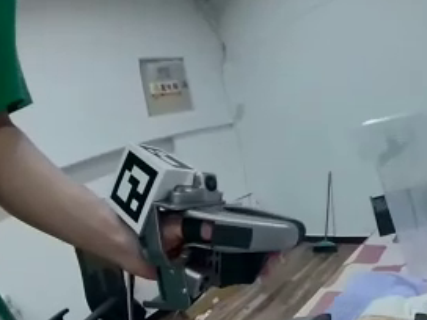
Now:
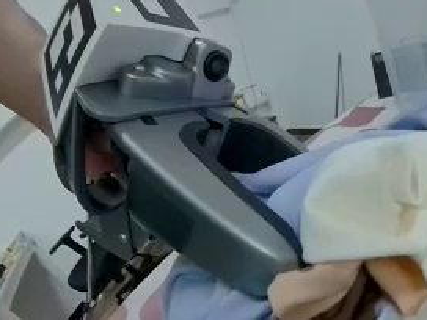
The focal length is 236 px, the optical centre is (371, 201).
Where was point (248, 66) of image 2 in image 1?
[247, 179]
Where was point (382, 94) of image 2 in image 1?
[382, 232]
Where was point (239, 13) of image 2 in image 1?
[242, 129]
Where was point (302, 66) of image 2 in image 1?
[296, 181]
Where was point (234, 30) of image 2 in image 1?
[236, 145]
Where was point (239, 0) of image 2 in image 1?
[242, 118]
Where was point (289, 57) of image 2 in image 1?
[285, 172]
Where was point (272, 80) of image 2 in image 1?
[268, 190]
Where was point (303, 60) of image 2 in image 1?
[298, 176]
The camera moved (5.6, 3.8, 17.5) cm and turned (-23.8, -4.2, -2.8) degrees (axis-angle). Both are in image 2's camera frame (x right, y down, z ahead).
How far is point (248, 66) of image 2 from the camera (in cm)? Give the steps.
Match in image 1: (247, 179)
Lens distortion: too large to triangulate
Depth by eye ≈ 199.9 cm
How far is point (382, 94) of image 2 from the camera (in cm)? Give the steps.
Match in image 1: (382, 232)
Lens distortion: too large to triangulate
Depth by eye ≈ 43.8 cm
